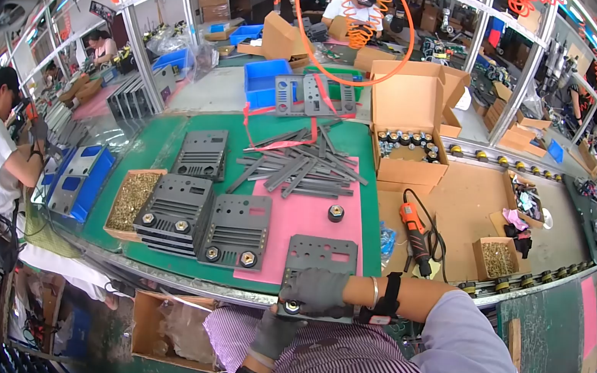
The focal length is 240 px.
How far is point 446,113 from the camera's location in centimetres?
85.4

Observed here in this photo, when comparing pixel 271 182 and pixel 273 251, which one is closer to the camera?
pixel 273 251

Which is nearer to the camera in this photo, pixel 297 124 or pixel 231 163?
pixel 231 163

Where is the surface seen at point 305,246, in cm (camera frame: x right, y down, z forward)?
(1.4, 13.3, 50.8)

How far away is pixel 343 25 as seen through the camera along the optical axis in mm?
1310

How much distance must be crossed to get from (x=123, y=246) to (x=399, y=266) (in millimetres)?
764

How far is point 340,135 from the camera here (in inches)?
29.71

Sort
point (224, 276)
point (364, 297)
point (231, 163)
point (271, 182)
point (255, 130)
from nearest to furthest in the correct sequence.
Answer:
point (364, 297)
point (224, 276)
point (271, 182)
point (231, 163)
point (255, 130)

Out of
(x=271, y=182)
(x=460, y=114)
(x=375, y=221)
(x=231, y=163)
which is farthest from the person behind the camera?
(x=460, y=114)

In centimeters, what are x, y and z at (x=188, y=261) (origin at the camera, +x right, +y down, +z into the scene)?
(-25.4, 17.1, 47.9)

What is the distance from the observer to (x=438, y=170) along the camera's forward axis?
0.612 m

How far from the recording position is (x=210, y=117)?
0.850 metres

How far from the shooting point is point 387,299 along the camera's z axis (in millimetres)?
349

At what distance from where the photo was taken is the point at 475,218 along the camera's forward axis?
0.647 metres

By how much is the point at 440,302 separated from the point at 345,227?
0.299m

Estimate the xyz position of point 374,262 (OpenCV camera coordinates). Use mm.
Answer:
(172, 173, 495)

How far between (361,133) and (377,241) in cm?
41.0

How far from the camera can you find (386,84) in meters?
0.635

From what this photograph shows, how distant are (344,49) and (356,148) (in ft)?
2.836

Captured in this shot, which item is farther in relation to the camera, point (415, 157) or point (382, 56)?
point (382, 56)

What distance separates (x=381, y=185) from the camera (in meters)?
0.684

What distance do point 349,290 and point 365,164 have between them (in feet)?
1.373

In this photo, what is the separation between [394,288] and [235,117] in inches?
30.48
